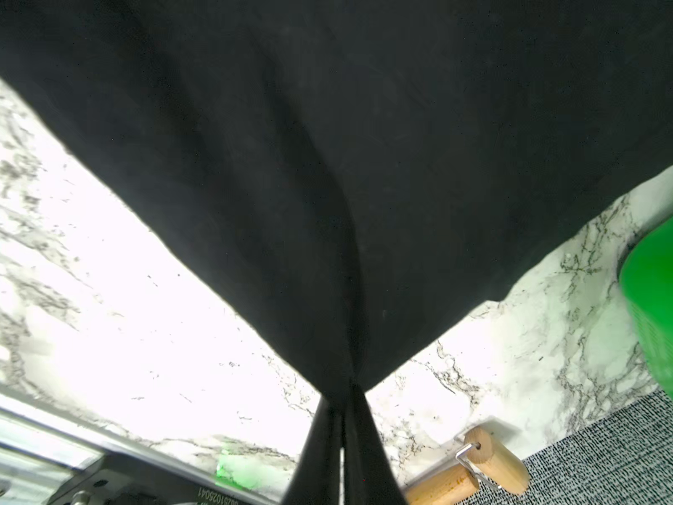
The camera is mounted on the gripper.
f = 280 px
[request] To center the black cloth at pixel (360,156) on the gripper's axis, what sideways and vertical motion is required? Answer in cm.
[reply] 0.5 cm to the right; 6.6 cm up
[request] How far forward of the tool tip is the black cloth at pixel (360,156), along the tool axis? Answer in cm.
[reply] 5.8 cm
